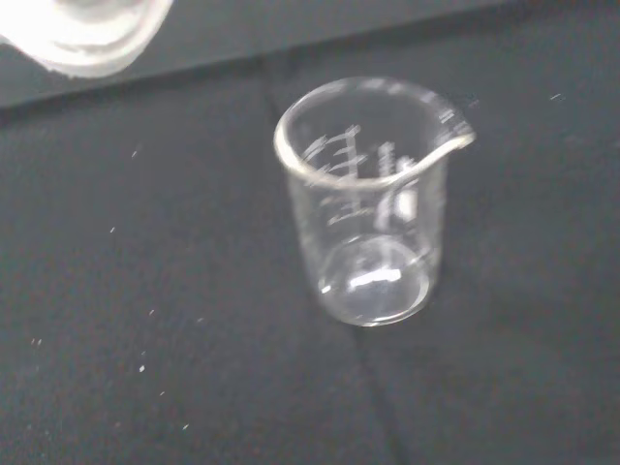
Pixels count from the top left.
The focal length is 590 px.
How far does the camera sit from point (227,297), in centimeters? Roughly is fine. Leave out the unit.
30
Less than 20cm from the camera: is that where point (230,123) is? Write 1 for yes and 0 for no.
0
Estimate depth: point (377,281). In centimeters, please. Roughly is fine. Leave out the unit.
27
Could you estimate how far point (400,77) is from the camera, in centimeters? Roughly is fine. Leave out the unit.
42
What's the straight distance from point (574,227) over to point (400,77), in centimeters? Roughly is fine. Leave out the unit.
17
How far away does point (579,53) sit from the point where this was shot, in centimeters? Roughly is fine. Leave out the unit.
42
